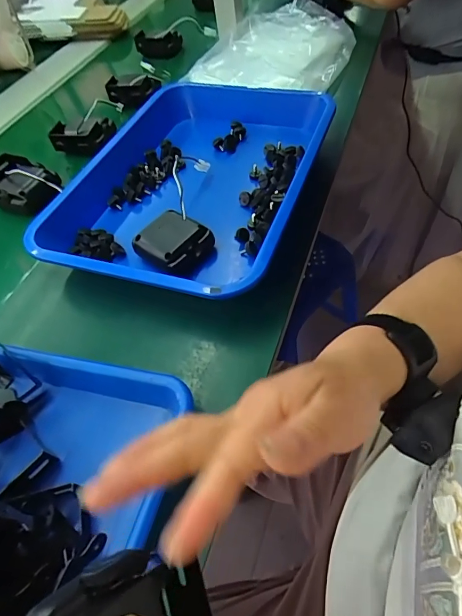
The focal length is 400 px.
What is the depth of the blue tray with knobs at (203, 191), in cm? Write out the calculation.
Edge pixels: (25, 246), (334, 105)
Physical size ≈ 41.8 cm
Apparent size = √((334 - 25)² + (246 - 105)²) = 340 px
Depth = focal length × physical size / apparent size = 400 × 41.8 / 340 = 49.2 cm
